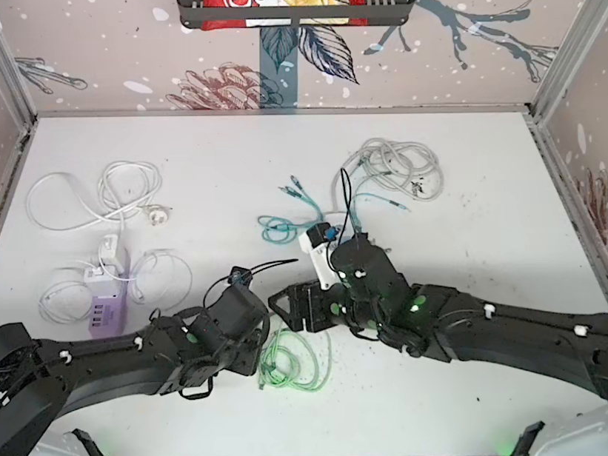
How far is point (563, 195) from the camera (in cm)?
112.2
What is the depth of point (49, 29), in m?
1.132
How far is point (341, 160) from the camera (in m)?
1.150
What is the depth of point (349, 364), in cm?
86.8
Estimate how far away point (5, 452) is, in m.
0.429
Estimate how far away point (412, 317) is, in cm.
62.9
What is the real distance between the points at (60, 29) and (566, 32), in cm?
106.1
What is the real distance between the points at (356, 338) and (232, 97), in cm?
68.4
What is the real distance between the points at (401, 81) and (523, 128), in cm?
30.0
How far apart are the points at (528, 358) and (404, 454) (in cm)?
35.4
